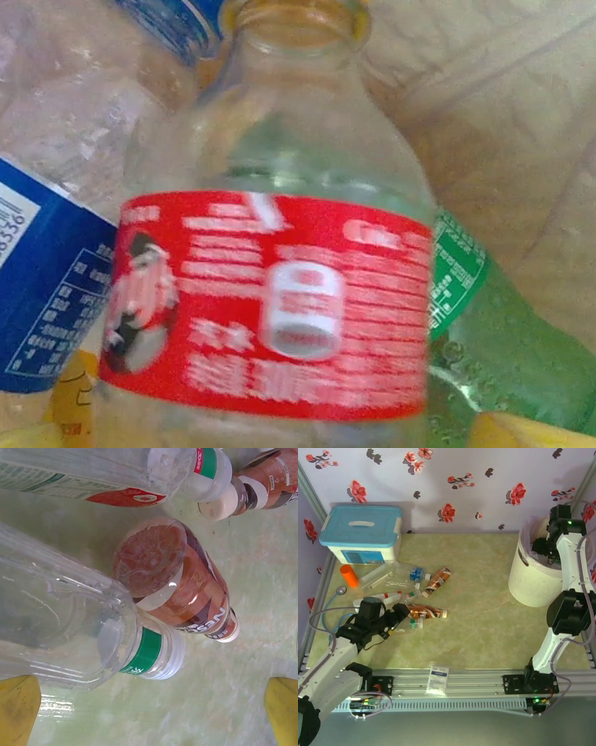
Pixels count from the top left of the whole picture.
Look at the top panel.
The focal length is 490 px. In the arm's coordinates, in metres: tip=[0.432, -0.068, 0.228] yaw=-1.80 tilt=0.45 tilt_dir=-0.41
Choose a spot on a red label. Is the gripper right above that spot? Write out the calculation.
Red label: at (273, 301)
Where the gripper would land: (266, 441)
Gap right in the picture ≈ -0.001 m
Gap up in the picture ≈ 0.030 m
Picture right, in the arm's axes = (cos(yaw), sin(yaw)) = (cos(-1.80), sin(-1.80)) = (-0.227, -0.974)
Picture up, in the arm's axes = (-sin(yaw), cos(yaw)) = (0.974, -0.227)
Move = gap right × picture right + gap up × picture up = -0.001 × (-0.227, -0.974) + 0.030 × (0.974, -0.227) = (0.029, -0.006) m
Target = tip + move = (0.432, -0.068) + (0.029, -0.006) = (0.461, -0.074) m
Distance to move = √(0.029² + (-0.006)²) = 0.030 m
Lined up (within 0.02 m)? 0.030 ≥ 0.02, so no
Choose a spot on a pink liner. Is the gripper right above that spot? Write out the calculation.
Pink liner: at (502, 76)
Where the gripper would land: (266, 441)
Gap right in the picture ≈ 0.078 m
Gap up in the picture ≈ 0.088 m
Picture right, in the arm's axes = (cos(yaw), sin(yaw)) = (cos(-1.80), sin(-1.80)) = (-0.227, -0.974)
Picture up, in the arm's axes = (-sin(yaw), cos(yaw)) = (0.974, -0.227)
Move = gap right × picture right + gap up × picture up = 0.078 × (-0.227, -0.974) + 0.088 × (0.974, -0.227) = (0.068, -0.096) m
Target = tip + move = (0.432, -0.068) + (0.068, -0.096) = (0.500, -0.164) m
Distance to move = √(0.068² + (-0.096)²) = 0.118 m
Lined up (within 0.02 m)? 0.118 ≥ 0.02, so no
